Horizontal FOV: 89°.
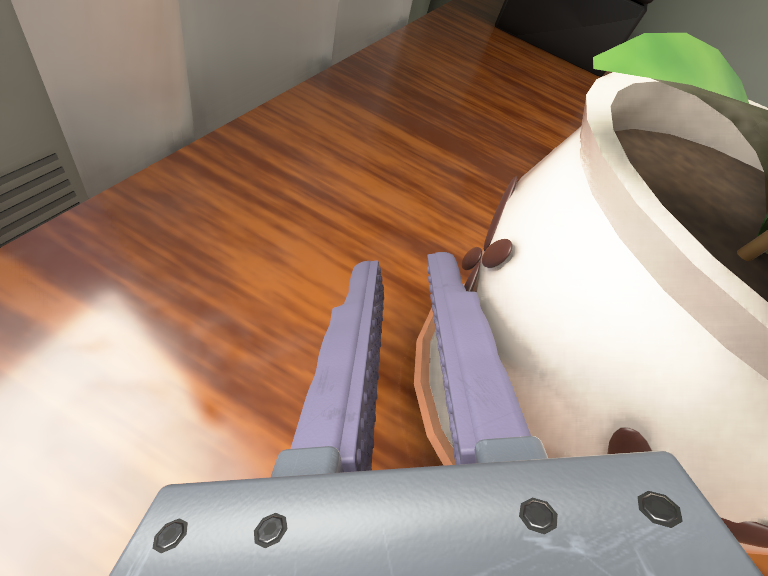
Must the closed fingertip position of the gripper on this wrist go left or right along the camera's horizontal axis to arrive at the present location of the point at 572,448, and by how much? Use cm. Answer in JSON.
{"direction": "right", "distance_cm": 4.2}

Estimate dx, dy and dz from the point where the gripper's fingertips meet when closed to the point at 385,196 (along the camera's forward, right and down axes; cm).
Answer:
(10.7, -0.8, -5.9)

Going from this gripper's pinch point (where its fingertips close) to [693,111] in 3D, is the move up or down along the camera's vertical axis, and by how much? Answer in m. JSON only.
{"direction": "up", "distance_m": 0.058}

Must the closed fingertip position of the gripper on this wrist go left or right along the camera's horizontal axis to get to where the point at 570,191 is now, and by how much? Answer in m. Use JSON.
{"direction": "right", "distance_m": 0.040}

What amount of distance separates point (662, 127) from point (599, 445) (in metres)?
0.121

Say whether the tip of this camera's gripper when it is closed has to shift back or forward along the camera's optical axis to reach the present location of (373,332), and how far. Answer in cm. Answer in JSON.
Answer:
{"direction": "back", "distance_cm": 4.4}

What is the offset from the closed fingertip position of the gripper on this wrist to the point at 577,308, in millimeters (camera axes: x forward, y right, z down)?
(-75, 37, 11)

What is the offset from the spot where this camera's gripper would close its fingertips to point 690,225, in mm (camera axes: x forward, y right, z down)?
(-59, 77, -12)

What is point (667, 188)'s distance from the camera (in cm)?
11.9

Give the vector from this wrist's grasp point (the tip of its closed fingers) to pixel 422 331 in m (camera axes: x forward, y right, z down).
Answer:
(0.026, 0.010, 0.028)

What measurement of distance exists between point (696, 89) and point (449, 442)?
0.139 meters

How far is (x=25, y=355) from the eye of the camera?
0.520 feet

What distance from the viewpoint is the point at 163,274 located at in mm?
196

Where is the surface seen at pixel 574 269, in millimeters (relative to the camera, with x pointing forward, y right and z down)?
(94, 46, -4)

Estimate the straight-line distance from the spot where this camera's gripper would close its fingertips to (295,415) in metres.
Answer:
0.079

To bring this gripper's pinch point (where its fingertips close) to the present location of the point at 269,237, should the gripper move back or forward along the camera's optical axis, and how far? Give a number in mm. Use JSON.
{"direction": "forward", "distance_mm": 59}

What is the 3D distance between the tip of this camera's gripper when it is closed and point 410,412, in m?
0.067

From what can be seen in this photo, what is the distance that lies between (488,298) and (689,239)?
0.059 m

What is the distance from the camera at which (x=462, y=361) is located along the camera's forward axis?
0.097 m

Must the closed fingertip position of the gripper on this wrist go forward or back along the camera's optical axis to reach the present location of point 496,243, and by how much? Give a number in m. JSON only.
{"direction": "back", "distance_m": 0.045}
